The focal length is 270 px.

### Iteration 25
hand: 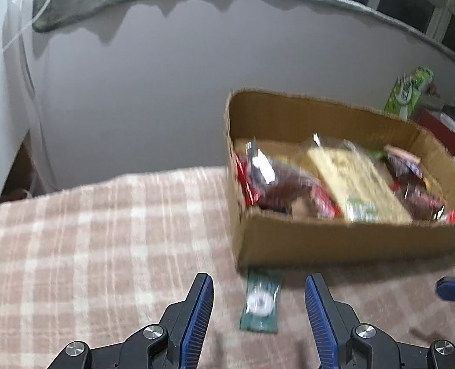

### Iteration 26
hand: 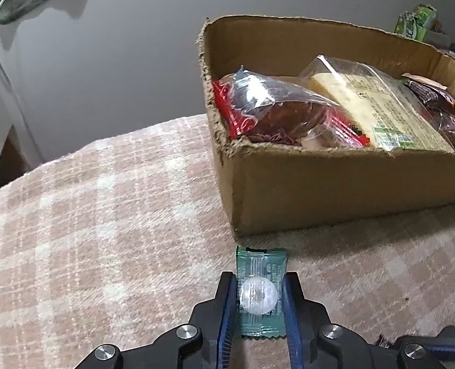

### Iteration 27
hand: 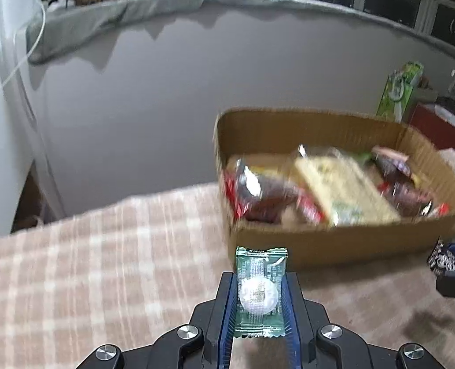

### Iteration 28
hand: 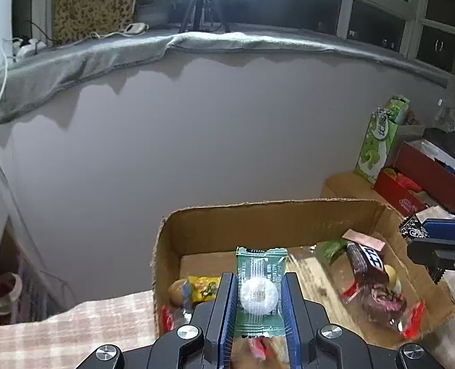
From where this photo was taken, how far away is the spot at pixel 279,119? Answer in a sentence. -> I'd say 68.7 cm.
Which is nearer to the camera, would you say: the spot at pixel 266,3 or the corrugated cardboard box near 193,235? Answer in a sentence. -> The corrugated cardboard box near 193,235 is in front.
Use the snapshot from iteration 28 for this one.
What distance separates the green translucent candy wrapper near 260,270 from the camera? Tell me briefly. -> Roughly 12.3 cm from the viewpoint.
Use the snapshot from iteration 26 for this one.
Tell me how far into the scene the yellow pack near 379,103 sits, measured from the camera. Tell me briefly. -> Maybe 14.8 cm.
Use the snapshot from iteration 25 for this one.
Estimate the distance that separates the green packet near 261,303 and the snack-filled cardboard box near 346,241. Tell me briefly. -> Estimated: 7.1 cm.
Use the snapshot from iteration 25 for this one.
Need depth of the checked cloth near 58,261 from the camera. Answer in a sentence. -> It's 17.6 cm away.
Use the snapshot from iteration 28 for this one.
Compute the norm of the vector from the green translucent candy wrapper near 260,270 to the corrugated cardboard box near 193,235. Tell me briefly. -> Best guess: 16.3 cm.
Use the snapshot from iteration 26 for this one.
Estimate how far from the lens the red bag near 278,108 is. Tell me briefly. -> Close to 10.9 cm.
